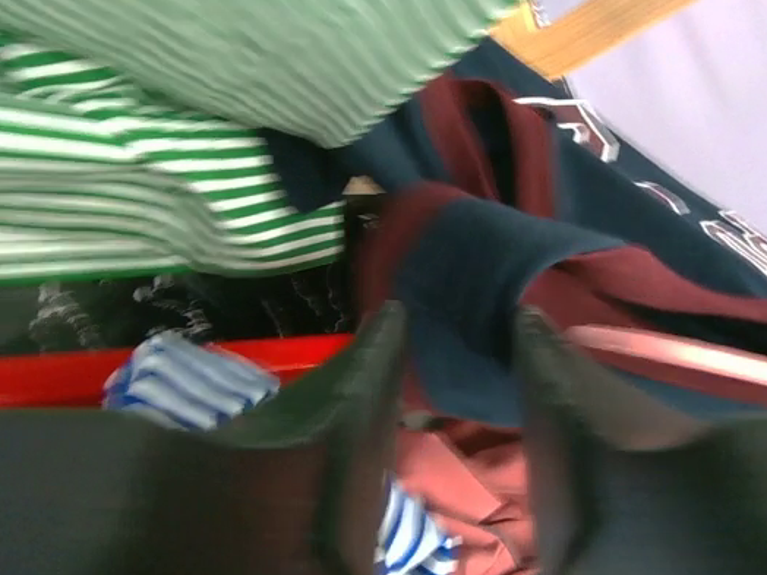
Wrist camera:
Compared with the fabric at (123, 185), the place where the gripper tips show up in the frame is lower.
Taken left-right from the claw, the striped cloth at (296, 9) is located 2.1 in left.
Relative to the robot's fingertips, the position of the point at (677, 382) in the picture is lower.
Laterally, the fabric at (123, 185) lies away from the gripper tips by 5.8 in left.
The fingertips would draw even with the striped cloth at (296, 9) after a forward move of 3.5 in.
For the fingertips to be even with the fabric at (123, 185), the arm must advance 3.8 in.
